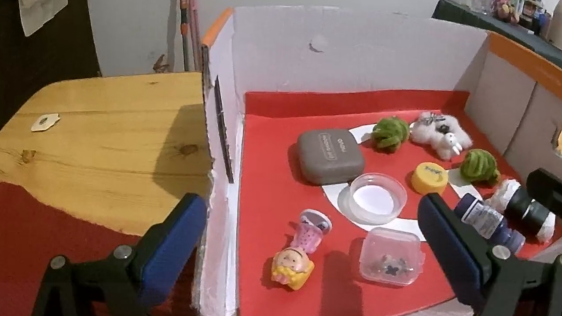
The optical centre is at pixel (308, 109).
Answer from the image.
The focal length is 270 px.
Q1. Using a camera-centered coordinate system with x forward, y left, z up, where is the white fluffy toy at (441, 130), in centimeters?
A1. 24.7, -13.0, -1.1

